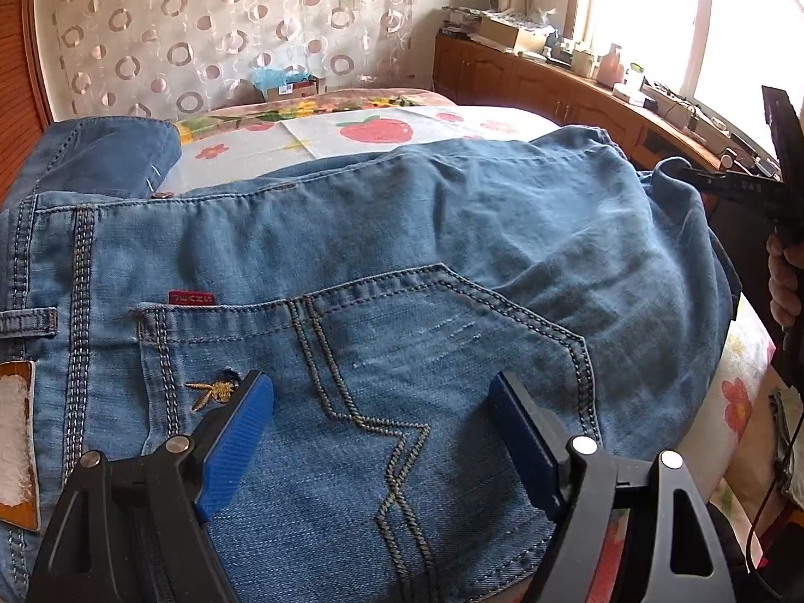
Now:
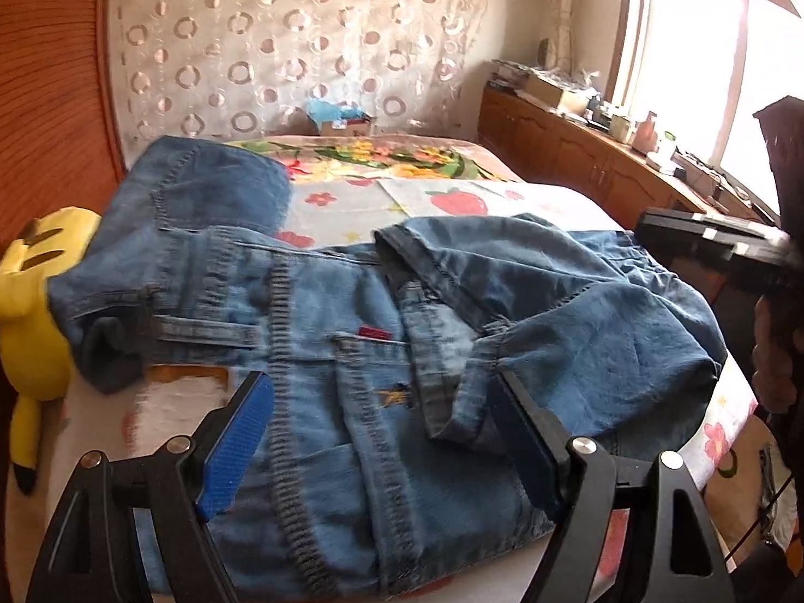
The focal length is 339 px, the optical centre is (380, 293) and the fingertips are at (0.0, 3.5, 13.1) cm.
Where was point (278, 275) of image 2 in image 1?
[80, 238]
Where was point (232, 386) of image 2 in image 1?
[33, 384]
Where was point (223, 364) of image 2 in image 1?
[29, 358]
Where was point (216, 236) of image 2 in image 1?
[19, 209]
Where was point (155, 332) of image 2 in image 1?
out of view
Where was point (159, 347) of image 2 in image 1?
out of view
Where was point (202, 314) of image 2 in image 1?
[12, 303]
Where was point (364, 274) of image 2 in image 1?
[197, 214]
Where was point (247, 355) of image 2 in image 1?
[49, 345]
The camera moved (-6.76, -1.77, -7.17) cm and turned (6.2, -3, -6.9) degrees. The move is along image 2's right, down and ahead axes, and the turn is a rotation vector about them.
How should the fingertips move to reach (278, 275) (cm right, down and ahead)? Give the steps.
In image 1: (80, 238)
Lens distortion: too large to triangulate
Depth ≈ 18.8 cm
Right of the camera ≈ -5.9 cm
Down from the camera ≈ -1.0 cm
From the fingertips = (right, down, depth) - fingertips = (-5.9, -1.0, 18.8) - (0.0, 3.5, 13.1) = (-5.9, -4.5, 5.7) cm
Is that point where the fingertips would close? no
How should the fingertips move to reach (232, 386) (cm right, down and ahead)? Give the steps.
In image 1: (33, 384)
Lens distortion: too large to triangulate
Depth ≈ 15.0 cm
Right of the camera ≈ -7.3 cm
Down from the camera ≈ 4.6 cm
From the fingertips = (right, down, depth) - fingertips = (-7.3, 4.6, 15.0) - (0.0, 3.5, 13.1) = (-7.3, 1.1, 1.9) cm
Is that point where the fingertips would close? no
